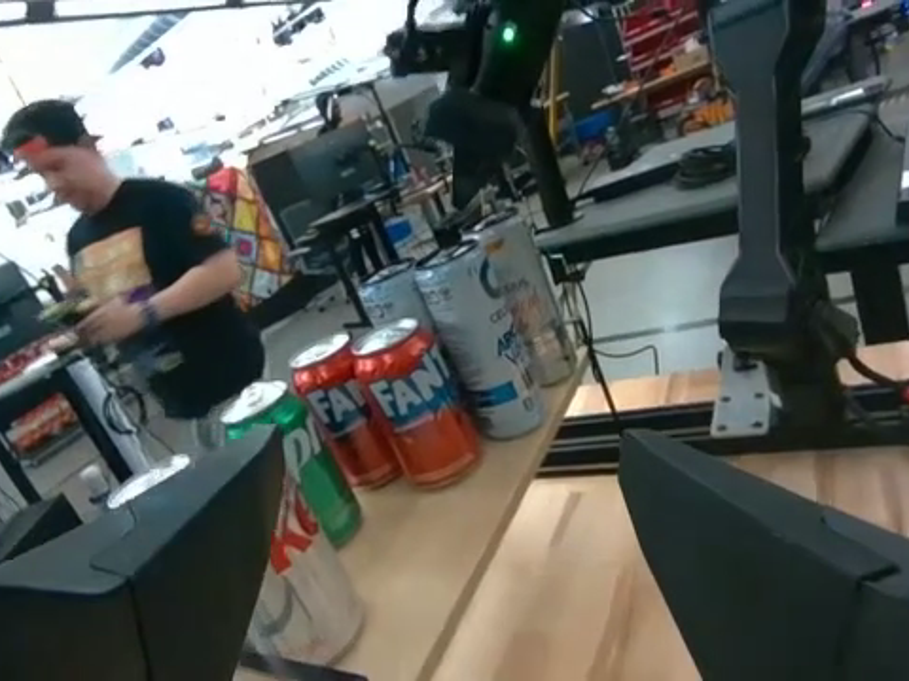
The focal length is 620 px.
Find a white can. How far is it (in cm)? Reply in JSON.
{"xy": [502, 235], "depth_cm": 49.7}
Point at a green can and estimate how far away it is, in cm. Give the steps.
Pixel: (267, 405)
Endpoints: (241, 395), (361, 516)
Apparent size = sqrt((361 - 241)^2 + (516 - 395)^2) = 170 px
Actual size: about 12.8 cm
Distance = focal length * actual size / apparent size = 620 * 12.8 / 170 = 46.7 cm
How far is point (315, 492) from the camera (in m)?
0.439
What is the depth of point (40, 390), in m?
3.052
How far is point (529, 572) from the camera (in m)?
0.560
